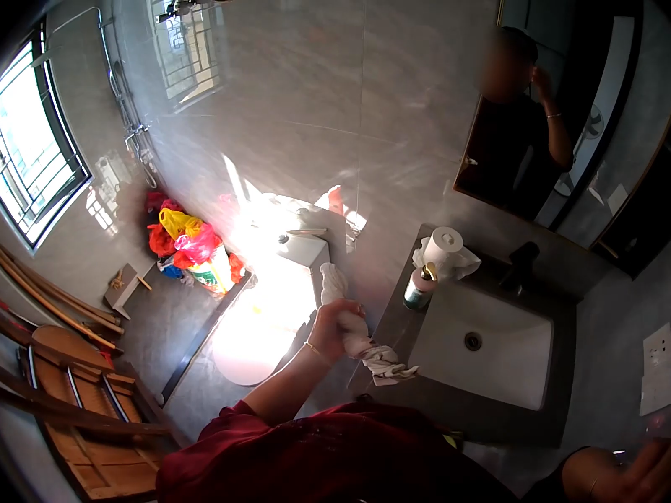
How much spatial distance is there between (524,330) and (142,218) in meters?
2.48

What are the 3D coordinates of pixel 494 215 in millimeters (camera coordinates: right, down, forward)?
(384, -89, 538)

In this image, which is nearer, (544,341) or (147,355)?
(544,341)

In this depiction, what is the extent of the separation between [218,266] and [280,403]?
1406 mm

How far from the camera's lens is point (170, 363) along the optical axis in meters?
1.35

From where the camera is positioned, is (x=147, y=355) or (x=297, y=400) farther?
(x=147, y=355)

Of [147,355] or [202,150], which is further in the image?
[147,355]

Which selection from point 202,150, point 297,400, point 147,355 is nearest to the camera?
point 297,400

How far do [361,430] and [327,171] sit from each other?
0.66 metres

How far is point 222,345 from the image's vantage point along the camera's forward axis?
41.89 inches

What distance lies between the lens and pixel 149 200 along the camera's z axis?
1.60 m

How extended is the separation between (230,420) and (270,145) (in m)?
0.76

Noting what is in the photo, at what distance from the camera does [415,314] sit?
1.917 ft

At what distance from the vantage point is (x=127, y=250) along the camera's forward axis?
161.6 cm

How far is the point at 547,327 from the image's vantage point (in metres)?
0.57

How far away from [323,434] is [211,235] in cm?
154.3

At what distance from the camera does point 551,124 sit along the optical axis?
0.52 m

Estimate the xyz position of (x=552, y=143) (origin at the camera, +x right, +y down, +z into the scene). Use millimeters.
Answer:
(688, -355, 554)

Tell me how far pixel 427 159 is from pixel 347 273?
28.70 inches

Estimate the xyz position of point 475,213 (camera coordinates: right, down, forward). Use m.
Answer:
(0.351, -0.096, 0.578)

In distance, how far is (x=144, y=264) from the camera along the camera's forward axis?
5.571ft

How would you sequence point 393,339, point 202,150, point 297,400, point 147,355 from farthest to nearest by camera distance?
point 147,355 → point 202,150 → point 393,339 → point 297,400

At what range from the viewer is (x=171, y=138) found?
1.04m
